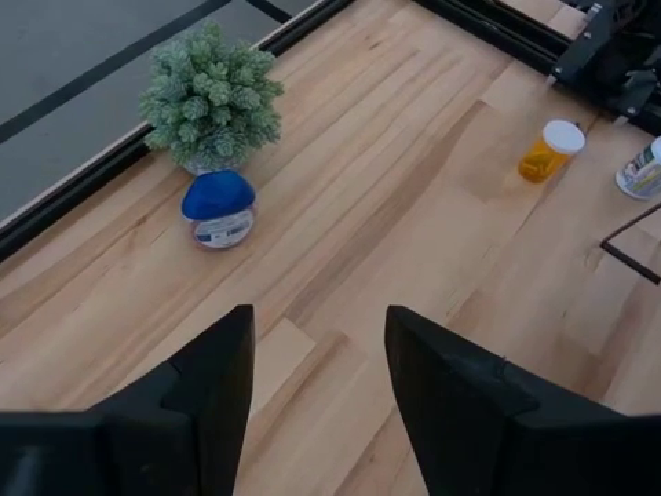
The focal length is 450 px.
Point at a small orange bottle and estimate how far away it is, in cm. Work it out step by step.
Position in the image: (550, 149)
Edges: (537, 138), (563, 165)
Apparent span = sqrt((563 - 537)^2 + (165 - 138)^2) = 37 px
True span ≈ 4.4 cm
Distance from the camera = focal length * true span / apparent span = 450 * 4.4 / 37 = 53.5 cm
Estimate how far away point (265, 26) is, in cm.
194.7
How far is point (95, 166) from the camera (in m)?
0.498
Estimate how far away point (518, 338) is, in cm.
46.1
